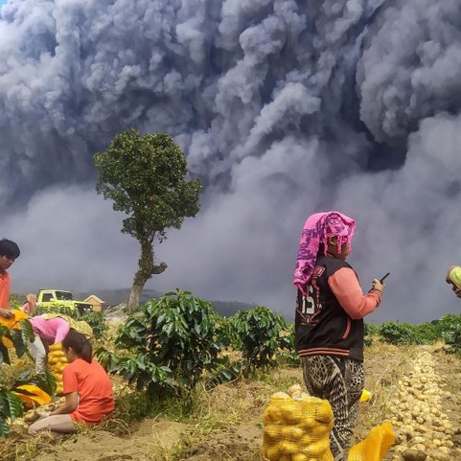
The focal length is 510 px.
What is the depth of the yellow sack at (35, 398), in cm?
501.2
